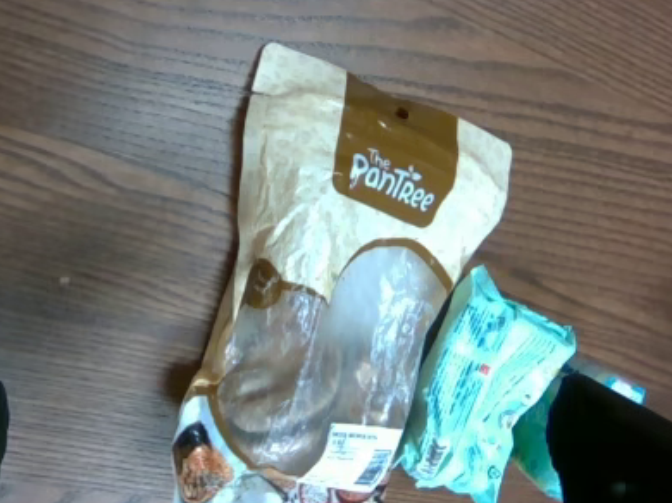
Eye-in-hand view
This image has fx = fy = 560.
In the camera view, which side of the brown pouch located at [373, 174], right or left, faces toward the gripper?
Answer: Left.
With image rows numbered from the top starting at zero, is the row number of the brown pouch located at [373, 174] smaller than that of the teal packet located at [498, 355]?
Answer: Yes.
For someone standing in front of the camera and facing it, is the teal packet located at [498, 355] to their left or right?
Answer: Left.
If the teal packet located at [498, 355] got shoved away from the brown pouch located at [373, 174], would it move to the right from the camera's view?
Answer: Yes.
